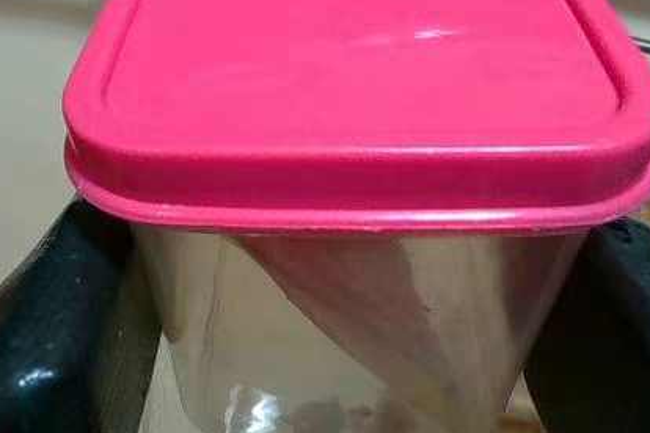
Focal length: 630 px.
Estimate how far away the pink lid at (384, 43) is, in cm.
7.1
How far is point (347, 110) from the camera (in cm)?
6.3
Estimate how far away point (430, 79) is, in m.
0.067
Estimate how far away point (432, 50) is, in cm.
7.2
